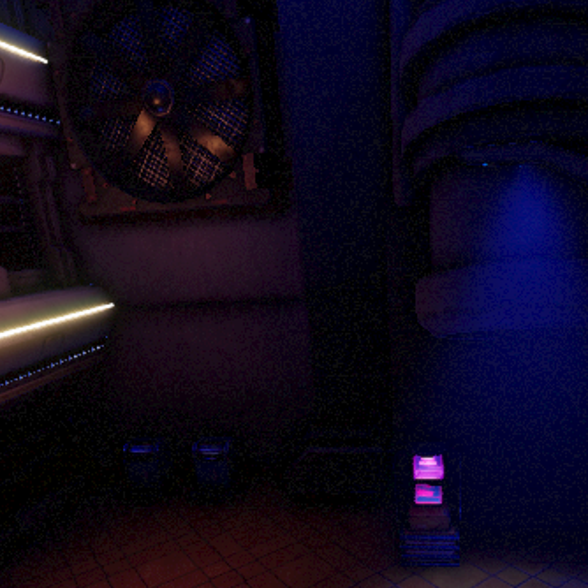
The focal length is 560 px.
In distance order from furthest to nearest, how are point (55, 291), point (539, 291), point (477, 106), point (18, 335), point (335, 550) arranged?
point (55, 291) → point (18, 335) → point (335, 550) → point (477, 106) → point (539, 291)

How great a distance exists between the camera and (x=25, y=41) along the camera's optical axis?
11.9 meters

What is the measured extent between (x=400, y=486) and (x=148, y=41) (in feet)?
30.5

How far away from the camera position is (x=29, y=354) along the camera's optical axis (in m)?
10.8

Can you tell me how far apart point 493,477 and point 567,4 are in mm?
6840

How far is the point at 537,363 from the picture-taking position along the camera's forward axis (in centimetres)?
887

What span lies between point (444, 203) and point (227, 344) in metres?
7.09

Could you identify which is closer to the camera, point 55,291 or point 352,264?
point 55,291

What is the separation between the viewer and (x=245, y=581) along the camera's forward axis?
883 cm

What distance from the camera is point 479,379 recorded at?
9.12 meters

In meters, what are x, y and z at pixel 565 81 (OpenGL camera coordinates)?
(2.89, 2.18, -6.11)

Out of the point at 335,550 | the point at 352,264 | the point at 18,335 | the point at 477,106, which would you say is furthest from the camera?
the point at 352,264

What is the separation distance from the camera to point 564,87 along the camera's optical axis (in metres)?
6.10

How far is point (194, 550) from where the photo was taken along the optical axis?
10.0m

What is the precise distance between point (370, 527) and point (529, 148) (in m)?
7.73

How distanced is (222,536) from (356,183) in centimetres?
800

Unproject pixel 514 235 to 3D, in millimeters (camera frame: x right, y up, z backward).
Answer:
(2518, 638, -6326)

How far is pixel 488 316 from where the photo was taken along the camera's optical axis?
20.5ft

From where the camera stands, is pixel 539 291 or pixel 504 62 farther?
pixel 504 62

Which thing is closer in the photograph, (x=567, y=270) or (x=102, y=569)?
(x=567, y=270)

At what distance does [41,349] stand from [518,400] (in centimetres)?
868

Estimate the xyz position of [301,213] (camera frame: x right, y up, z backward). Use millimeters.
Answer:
(244, 1549, -12231)

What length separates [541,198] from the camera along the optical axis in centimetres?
631
